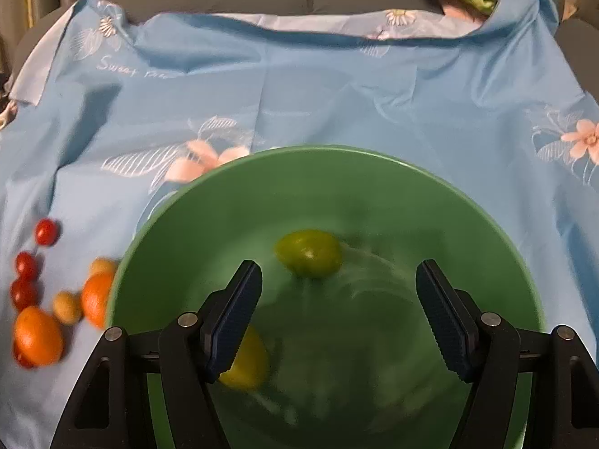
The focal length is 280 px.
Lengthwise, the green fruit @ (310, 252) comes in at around 4.5 cm.
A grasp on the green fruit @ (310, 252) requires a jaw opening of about 3.1 cm.
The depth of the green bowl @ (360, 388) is 13.9 cm.
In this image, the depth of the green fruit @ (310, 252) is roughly 17.5 cm.
